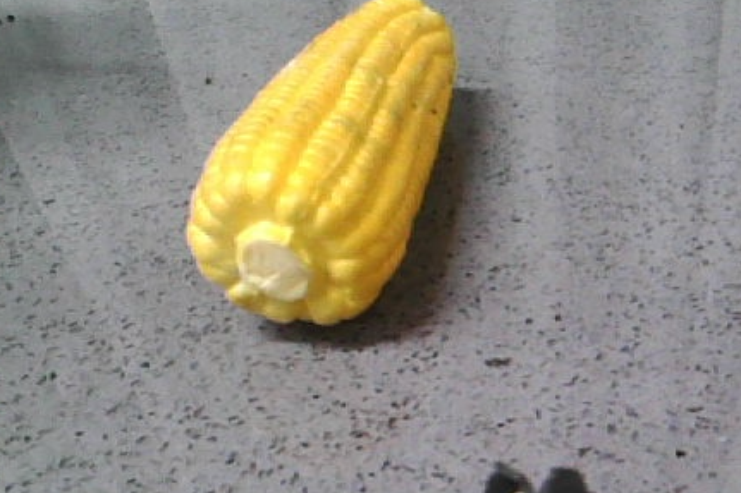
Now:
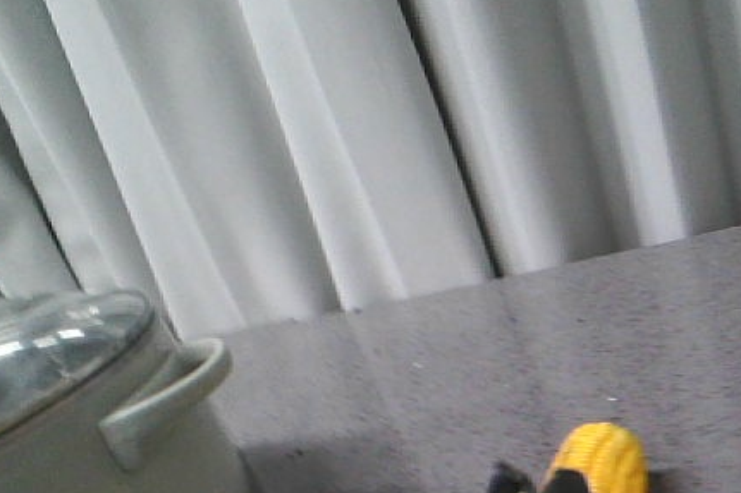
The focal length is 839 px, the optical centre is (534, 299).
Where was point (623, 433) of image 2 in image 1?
[433, 13]
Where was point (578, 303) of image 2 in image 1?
out of view
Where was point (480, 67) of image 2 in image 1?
out of view
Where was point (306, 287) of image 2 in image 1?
out of view
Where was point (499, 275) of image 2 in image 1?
out of view
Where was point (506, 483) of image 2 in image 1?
on the gripper
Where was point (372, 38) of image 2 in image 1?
out of view
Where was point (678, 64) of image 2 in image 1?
out of view
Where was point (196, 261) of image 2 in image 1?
out of view
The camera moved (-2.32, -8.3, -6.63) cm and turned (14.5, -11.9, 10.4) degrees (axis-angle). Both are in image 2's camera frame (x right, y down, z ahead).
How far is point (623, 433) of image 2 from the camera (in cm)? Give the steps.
Same point in image 1: (433, 13)
Lens distortion: small
Without the rotation = (433, 13) rotated by (-14.5, 11.9, -10.4) degrees = (580, 242)
Parallax in y = 242 - 433 = -191 px
Pixels from centre = 242 - 299 = -57 px
Depth = (focal length · move down - pixels from centre · move ahead) / parallax = (839 · (-8.3) - (-57) · (-6.63)) / (-191) = (-6963.7 - 377.91) / (-191) = -7341.61 / (-191) = 38.4 cm
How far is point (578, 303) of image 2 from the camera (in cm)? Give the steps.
Same point in image 1: out of view, so can't triangulate
Estimated depth ≈ 64.4 cm
